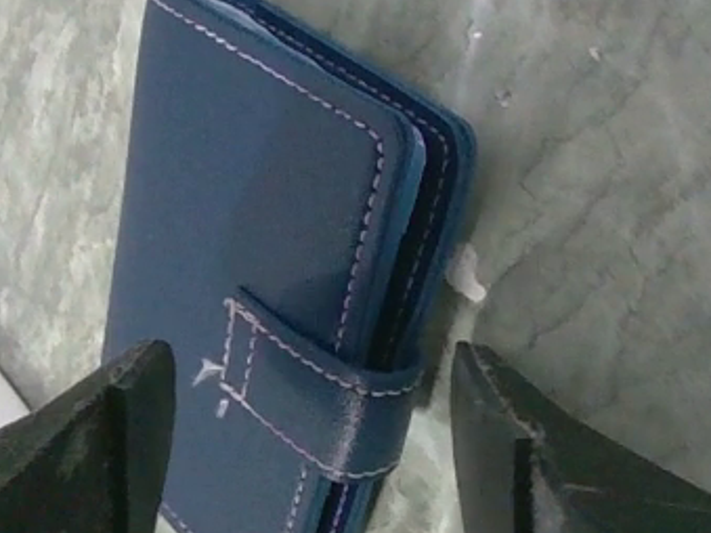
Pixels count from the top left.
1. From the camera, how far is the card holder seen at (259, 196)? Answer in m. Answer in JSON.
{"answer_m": 0.153}
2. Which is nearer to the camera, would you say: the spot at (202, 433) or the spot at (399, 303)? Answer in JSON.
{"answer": "spot at (399, 303)"}
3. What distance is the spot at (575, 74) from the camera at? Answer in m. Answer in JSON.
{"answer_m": 0.130}
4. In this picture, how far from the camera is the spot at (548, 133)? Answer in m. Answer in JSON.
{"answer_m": 0.135}
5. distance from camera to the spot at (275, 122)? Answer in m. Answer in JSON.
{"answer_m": 0.146}
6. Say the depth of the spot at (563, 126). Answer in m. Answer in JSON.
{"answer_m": 0.133}
